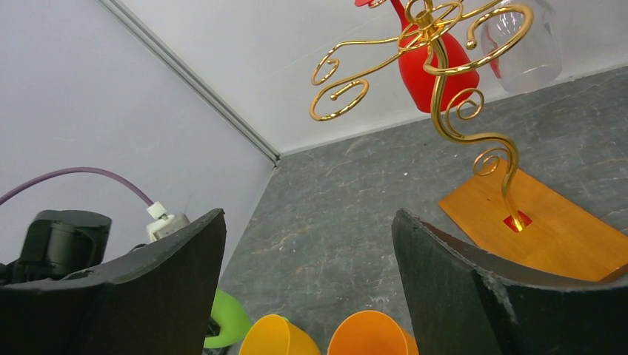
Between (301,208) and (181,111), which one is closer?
(301,208)

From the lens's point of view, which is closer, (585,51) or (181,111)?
(585,51)

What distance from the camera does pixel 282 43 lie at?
71.1cm

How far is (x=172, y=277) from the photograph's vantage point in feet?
0.297

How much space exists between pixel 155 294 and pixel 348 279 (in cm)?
51.5

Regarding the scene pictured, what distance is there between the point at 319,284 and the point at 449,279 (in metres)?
0.537

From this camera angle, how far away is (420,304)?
0.366ft

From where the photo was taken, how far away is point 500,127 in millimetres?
556

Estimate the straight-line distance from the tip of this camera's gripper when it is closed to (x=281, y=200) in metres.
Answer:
0.723

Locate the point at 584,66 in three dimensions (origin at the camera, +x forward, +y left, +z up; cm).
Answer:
(52.3, -44.8, 18.4)

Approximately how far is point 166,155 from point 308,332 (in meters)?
0.574

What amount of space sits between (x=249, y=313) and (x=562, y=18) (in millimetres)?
761

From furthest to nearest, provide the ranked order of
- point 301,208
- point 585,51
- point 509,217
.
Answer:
point 301,208 → point 585,51 → point 509,217

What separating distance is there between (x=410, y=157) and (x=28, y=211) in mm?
771

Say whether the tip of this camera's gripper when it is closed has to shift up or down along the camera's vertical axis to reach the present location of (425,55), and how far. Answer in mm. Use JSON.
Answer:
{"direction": "up", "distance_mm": 158}

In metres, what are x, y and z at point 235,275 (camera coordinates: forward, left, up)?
(0.784, 0.188, -0.238)

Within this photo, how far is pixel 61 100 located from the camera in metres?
0.685

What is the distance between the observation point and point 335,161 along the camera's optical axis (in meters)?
0.811

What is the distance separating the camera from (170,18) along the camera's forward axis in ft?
2.507

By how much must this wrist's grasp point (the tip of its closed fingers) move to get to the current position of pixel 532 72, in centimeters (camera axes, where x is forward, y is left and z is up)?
(19.4, -24.0, 13.2)

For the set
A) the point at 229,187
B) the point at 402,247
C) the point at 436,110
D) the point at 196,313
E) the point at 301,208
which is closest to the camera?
the point at 196,313

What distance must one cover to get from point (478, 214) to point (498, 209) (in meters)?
0.027

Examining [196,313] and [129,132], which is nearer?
[196,313]

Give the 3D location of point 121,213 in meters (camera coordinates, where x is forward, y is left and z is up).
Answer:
(0.747, 0.449, -0.082)

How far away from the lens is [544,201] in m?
0.413

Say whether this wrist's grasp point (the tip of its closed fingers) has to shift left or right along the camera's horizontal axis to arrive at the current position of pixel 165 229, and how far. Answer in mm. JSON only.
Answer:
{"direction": "left", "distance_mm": 173}

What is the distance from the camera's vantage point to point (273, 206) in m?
0.871
